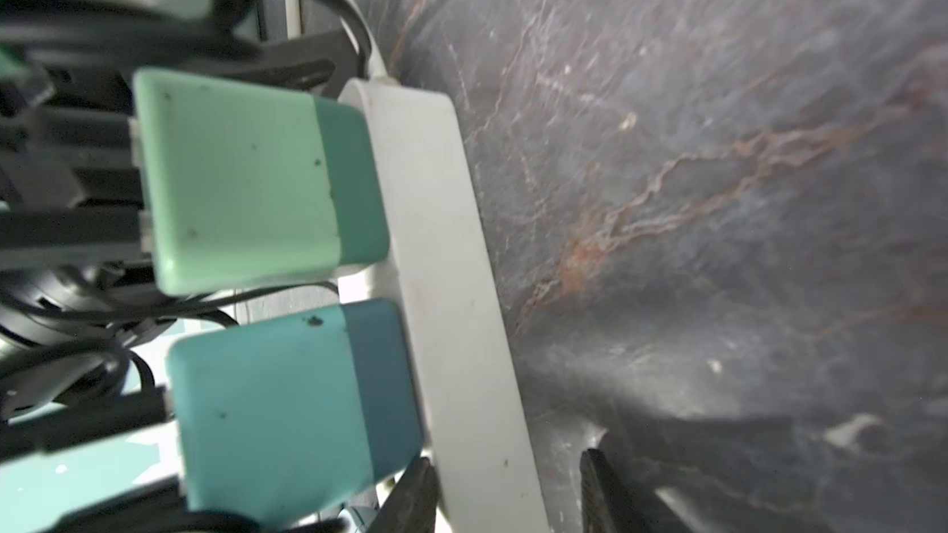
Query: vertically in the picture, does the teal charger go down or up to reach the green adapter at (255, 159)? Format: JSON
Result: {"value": "up"}
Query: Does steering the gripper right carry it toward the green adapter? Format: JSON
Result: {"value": false}
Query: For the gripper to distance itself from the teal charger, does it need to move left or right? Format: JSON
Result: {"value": "right"}
